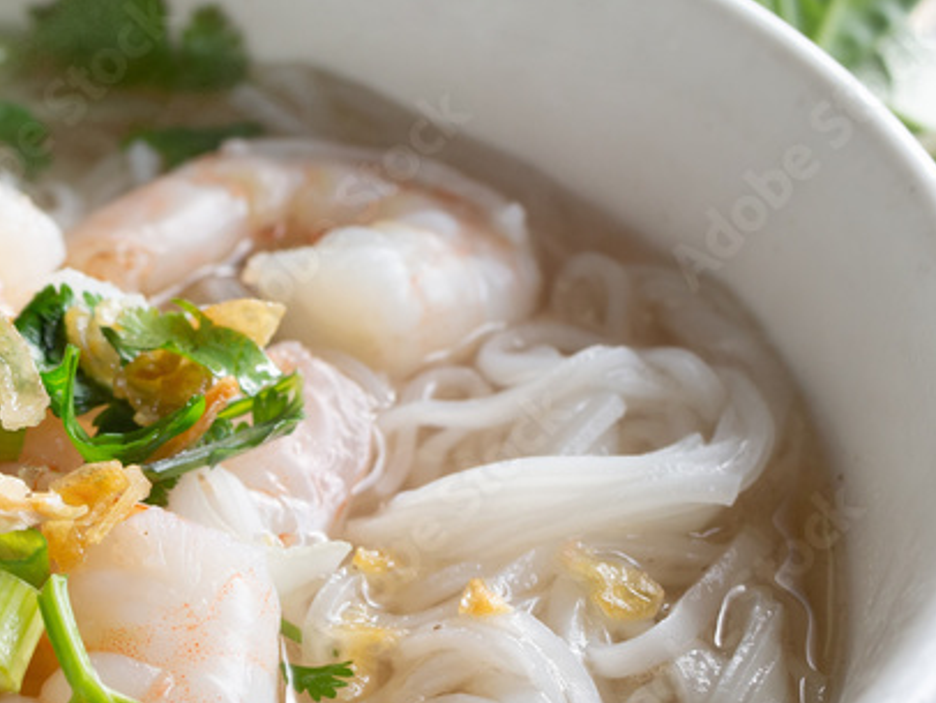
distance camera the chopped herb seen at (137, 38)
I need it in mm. 384 mm or so.
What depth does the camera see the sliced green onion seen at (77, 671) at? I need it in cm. Depth: 25.6 cm.
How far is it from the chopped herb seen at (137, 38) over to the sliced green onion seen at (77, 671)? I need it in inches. About 6.1 in, straight-line.
